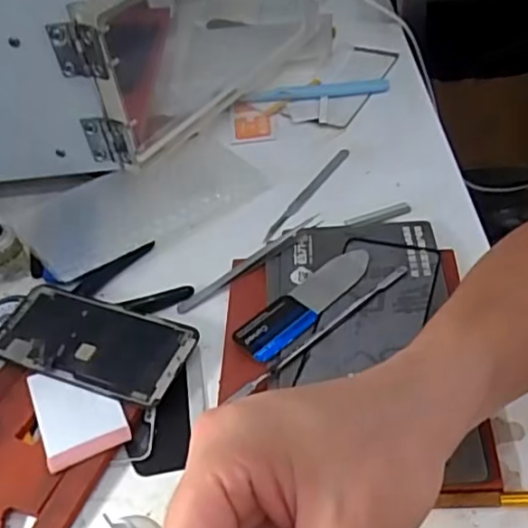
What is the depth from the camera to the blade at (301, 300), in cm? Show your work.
Edges: (247, 350), (368, 253)
Real size across the line of sight: about 11.1 cm
Size in the image = sqrt((368 - 247)^2 + (350 - 253)^2) = 155 px
Focal length: about 650 px
Depth = focal length * real size / size in the image = 650 * 11.1 / 155 = 46.5 cm
